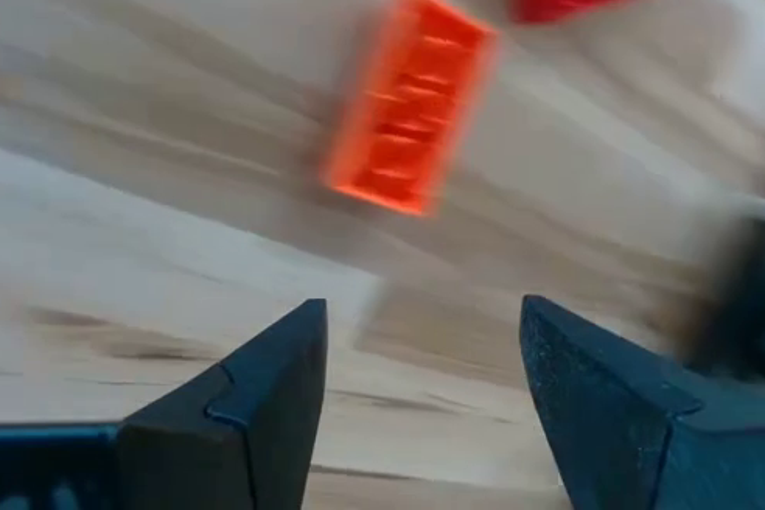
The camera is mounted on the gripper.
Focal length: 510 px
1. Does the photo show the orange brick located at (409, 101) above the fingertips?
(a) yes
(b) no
a
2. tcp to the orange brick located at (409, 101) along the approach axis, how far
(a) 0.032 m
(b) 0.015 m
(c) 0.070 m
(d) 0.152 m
c
